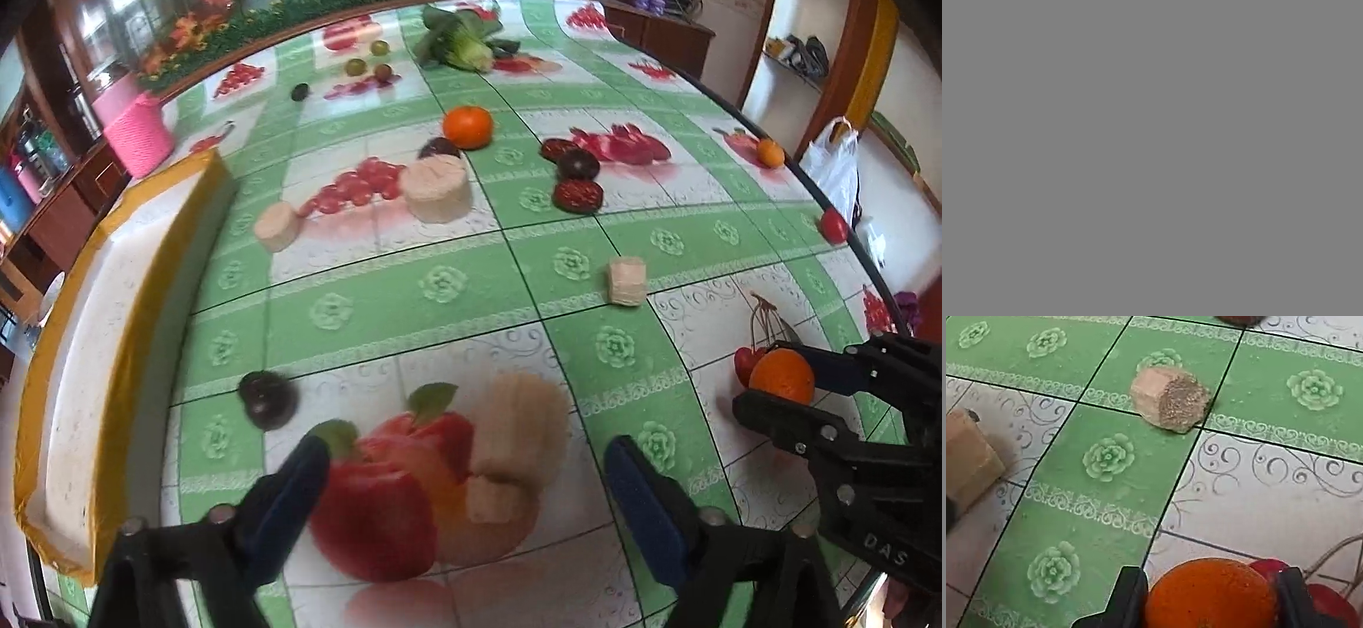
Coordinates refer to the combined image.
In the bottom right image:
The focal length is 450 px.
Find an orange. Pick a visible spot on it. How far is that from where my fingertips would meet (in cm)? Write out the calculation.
Where the fingertips would meet: pixel (1209, 587), depth: about 12.9 cm
Orange: pixel (1209, 621), depth: about 9.3 cm
Forward = object depth - fingertip depth = 9.3 - 12.9 = -3.6 cm
Right of the fingertips: about 0.0 cm
Down from the fingertips: about -0.2 cm
Distance = sqrt(forward^2 + right^2 + down^2) = sqrt((-3.6)^2 + 0.0^2 + (-0.2)^2) = 3.6 cm
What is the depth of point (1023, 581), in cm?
14.6
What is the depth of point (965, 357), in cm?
21.7
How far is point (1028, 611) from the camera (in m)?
0.139
